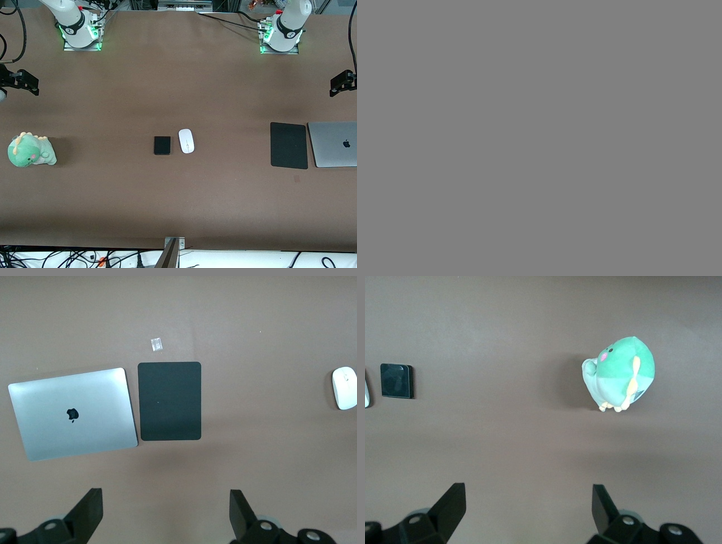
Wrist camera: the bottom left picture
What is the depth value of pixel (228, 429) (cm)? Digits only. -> 58.6
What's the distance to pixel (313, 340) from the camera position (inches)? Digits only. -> 21.7
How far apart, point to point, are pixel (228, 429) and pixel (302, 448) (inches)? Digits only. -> 8.5
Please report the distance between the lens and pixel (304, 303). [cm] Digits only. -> 53.6
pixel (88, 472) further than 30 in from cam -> no
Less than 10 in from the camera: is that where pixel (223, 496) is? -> no
